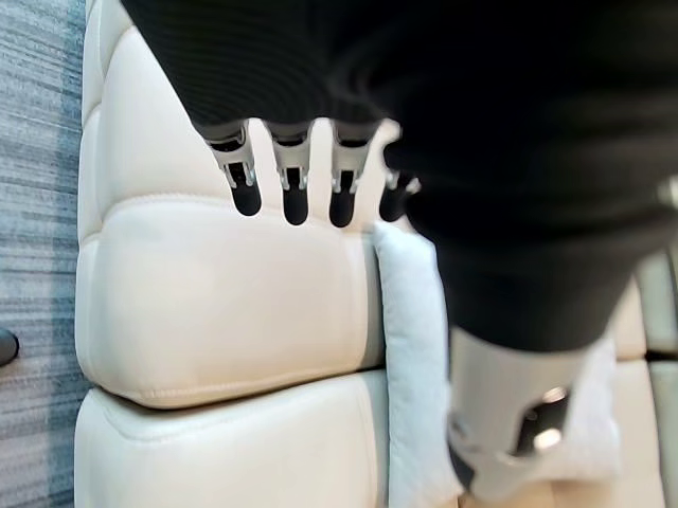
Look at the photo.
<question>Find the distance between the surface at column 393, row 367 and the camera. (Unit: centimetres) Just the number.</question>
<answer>51.1</answer>
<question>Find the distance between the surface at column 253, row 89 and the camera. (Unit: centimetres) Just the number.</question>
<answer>7.8</answer>
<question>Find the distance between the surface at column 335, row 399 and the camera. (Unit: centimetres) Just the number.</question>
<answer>44.1</answer>
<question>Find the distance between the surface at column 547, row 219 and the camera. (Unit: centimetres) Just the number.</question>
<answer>5.2</answer>
